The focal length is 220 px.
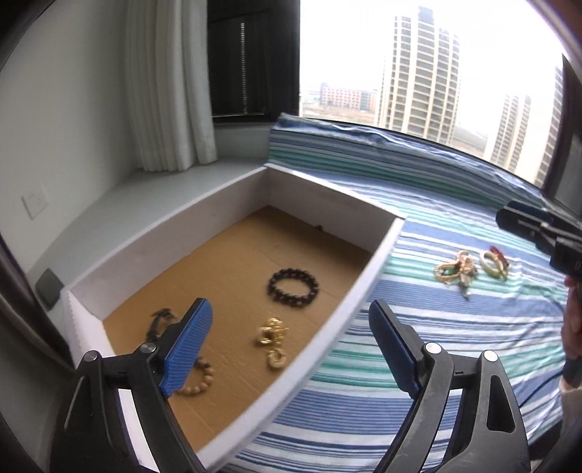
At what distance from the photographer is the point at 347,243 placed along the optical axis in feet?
1.380

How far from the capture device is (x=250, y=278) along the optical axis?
356 millimetres

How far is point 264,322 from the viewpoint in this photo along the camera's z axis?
0.975 feet

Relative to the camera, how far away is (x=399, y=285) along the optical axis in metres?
0.349

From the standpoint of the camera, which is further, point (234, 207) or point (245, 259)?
point (234, 207)

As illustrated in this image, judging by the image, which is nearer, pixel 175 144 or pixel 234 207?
pixel 234 207

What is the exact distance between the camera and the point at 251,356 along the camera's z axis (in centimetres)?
25.8

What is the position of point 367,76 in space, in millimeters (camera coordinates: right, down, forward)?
(279, -589, 607)

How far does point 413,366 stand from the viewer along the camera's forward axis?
6.3 cm

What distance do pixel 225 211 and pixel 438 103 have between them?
836 mm

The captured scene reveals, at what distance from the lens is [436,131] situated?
2.138 feet

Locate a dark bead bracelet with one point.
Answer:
(293, 287)

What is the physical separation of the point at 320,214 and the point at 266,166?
6.19 inches

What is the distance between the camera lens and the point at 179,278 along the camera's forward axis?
34.9 centimetres

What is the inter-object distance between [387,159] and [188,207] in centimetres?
57.7

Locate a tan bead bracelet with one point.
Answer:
(198, 382)

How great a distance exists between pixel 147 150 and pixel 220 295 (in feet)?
2.275

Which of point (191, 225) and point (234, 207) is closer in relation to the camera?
point (191, 225)

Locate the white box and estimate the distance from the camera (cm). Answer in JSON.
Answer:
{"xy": [232, 189], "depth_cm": 41.3}

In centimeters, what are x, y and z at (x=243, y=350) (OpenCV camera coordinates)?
(-6.0, 14.3, 26.5)
